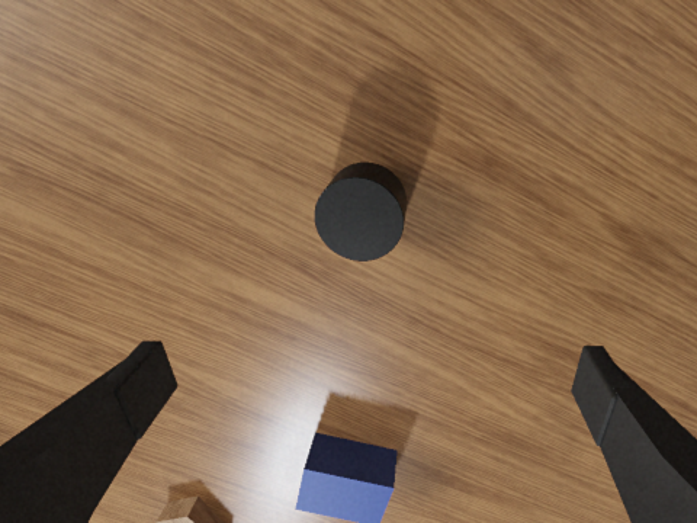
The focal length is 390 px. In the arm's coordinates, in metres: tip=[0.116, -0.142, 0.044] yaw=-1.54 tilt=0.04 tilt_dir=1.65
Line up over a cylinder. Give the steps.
Cylinder: at (362, 212)
Spot straight below the gripper: (394, 246)
Gap right in the image ≈ -0.013 m
Gap up in the image ≈ 0.014 m
Image right, in the arm's axes = (cos(yaw), sin(yaw)) = (cos(-1.54), sin(-1.54)) = (0.031, -1.000)
Image up, in the arm's axes = (-sin(yaw), cos(yaw)) = (1.000, 0.031)
Move = gap right · image right + gap up · image up = -0.013 · (0.031, -1.000) + 0.014 · (1.000, 0.031) = (0.014, 0.013) m
Goal = tip + move = (0.116, -0.142) + (0.014, 0.013) = (0.130, -0.129) m
Length of the move = √(0.014² + 0.013²) = 0.019 m
Lined up before moving (within 0.02 m)? 0.019 < 0.02, so yes
